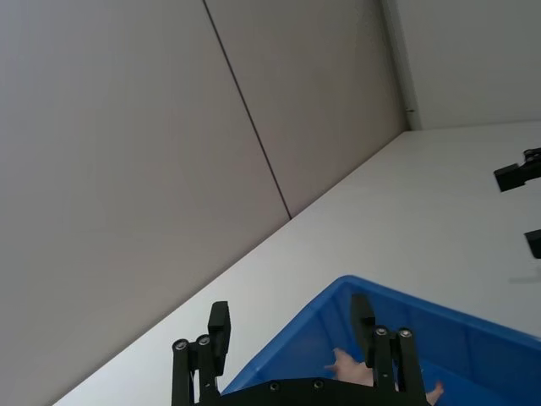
Q1. From the camera's viewpoint, is pixel <97, 216> closer in than the pale pink pig near <352, 369>? Yes or no?
A1. no

Q2. Report the point-to-point distance between pixel <117, 285> and the pale pink pig near <352, 369>. [cm] Spell it out.
A2. thirty-three centimetres

Q3. How far off is pixel <51, 46> from whoever took this picture (cm)? Spell it out.
A3. thirty-nine centimetres

Q4. What distance is pixel <117, 285> from the camera at (cm)? Spell it out.
A4. forty-five centimetres

Q5. Range to pixel <79, 380> (cm)? Spell it out.
A5. forty-three centimetres

